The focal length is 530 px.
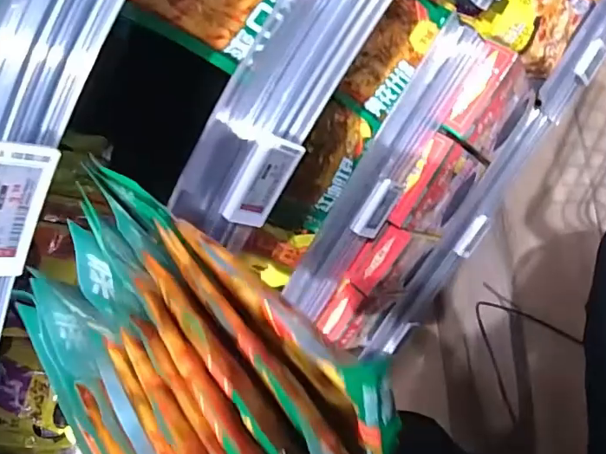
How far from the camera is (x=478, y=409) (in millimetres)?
818

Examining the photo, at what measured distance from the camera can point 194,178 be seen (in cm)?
38.9

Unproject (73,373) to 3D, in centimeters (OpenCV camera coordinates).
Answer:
(-10.5, 6.2, 21.9)

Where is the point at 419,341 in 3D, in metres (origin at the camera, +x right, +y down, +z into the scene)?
(0.199, 0.191, 0.882)

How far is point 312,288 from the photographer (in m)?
0.611

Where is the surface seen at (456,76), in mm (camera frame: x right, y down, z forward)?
(162, -170, 548)

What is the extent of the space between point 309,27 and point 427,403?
704 mm

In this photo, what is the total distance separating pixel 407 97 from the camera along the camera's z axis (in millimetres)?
531

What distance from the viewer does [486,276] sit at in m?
0.831

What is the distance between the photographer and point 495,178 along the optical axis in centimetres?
73.0

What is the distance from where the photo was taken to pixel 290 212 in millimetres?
562

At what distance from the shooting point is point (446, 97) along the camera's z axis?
560 mm

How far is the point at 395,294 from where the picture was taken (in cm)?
71.7
